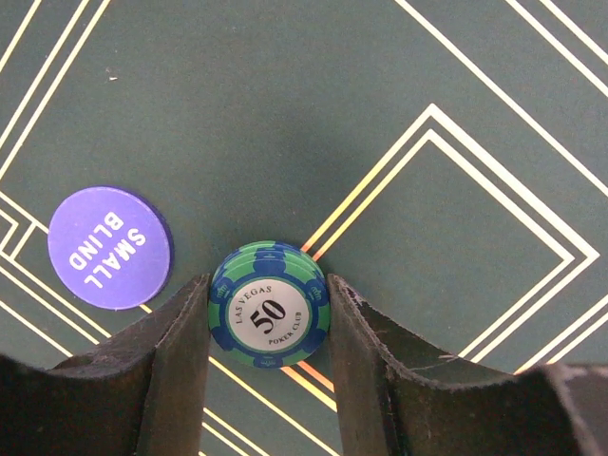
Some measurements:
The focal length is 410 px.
(1) The surface at <545, 159> is how far from the camera?
Solution: 0.140 metres
(2) Range to the surface at <332, 240>?
Solution: 0.148 metres
(3) Quick one: how much further out is the surface at <240, 366> than the surface at <373, 76>?
Solution: 0.026 metres
(4) How far from the surface at <336, 132> is the surface at <545, 159>?
Solution: 0.069 metres
(5) I need to know which of the surface at <482, 294> and the surface at <563, 438> is farther from the camera.
Solution: The surface at <482, 294>
